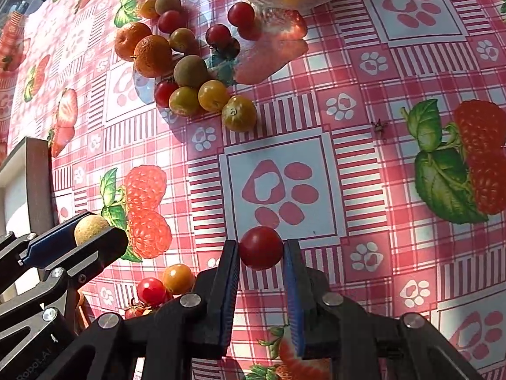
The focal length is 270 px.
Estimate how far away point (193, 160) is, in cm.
18.8
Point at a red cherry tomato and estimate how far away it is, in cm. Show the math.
Pixel: (260, 246)
Opposite edges: (260, 226), (260, 269)
Apparent size = 269 - 226 = 43 px
Physical size ≈ 1.9 cm
Distance = focal length * physical size / apparent size = 270 * 1.9 / 43 = 11.9 cm
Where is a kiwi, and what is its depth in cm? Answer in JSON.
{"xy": [191, 69], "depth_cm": 17.5}
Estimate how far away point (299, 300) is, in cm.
7.6
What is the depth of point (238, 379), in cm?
16.1
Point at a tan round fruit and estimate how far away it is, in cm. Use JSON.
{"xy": [93, 224], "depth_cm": 14.0}
